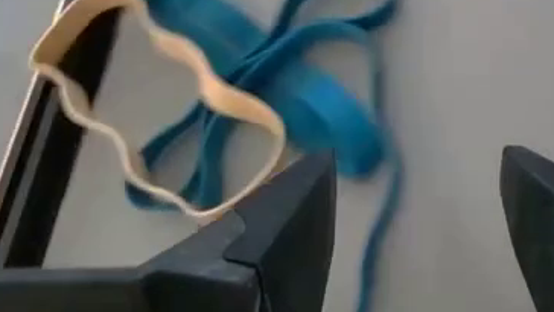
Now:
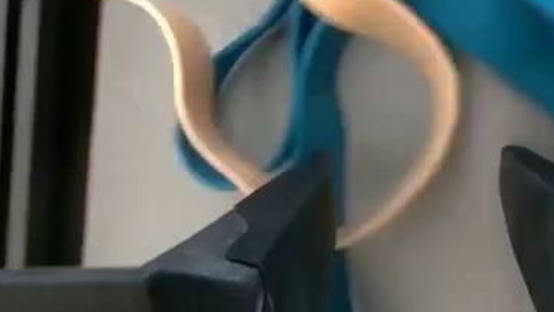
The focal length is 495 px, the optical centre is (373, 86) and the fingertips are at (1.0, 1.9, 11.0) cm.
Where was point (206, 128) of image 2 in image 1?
[145, 178]
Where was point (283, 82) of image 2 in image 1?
[192, 151]
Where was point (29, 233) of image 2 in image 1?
[10, 252]
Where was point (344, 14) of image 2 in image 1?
[231, 109]
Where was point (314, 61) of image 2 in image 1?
[210, 135]
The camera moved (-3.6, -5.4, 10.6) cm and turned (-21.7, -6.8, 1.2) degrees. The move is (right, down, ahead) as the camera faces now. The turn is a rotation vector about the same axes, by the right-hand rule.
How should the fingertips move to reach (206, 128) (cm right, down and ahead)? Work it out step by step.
In image 1: (145, 178)
Lens distortion: small
With the camera's turn undone = (145, 178) rotated by (21.7, 6.8, -1.2) degrees = (213, -8)
Parallax in y = -8 - 128 = -136 px
Pixels from centre = -8 - 86 = -94 px
Depth = (focal length * move down - pixels from centre * move ahead) / parallax = (495 * (-5.4) - (-94) * 10.6) / (-136) = (-2673 - (-996.4)) / (-136) = -1676.6 / (-136) = 12.3 cm
Right of the camera = (x - centre x) * depth / focal length = (206 - 373) * 12.3 / 495 = -4.1 cm
Down from the camera = (y - centre y) * depth / focal length = (128 - 86) * 12.3 / 495 = 1.0 cm
From the fingertips = (right, down, depth) - fingertips = (-4.1, 1.0, 12.3) - (1.0, 1.9, 11.0) = (-5.1, -0.9, 1.3) cm
Between the fingers? no
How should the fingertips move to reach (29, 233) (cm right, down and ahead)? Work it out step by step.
In image 1: (10, 252)
Lens distortion: small
With the camera's turn undone = (10, 252) rotated by (21.7, 6.8, -1.2) degrees = (110, 60)
Parallax in y = 60 - 233 = -173 px
Pixels from centre = 60 - 86 = -26 px
Depth = (focal length * move down - pixels from centre * move ahead) / parallax = (495 * (-5.4) - (-26) * 10.6) / (-173) = (-2673 - (-275.6)) / (-173) = -2397.4 / (-173) = 13.9 cm
Right of the camera ~ -9.8 cm
Down from the camera ~ 4.2 cm
From the fingertips = (right, down, depth) - fingertips = (-9.8, 4.2, 13.9) - (1.0, 1.9, 11.0) = (-10.8, 2.3, 2.9) cm
Between the fingers? no
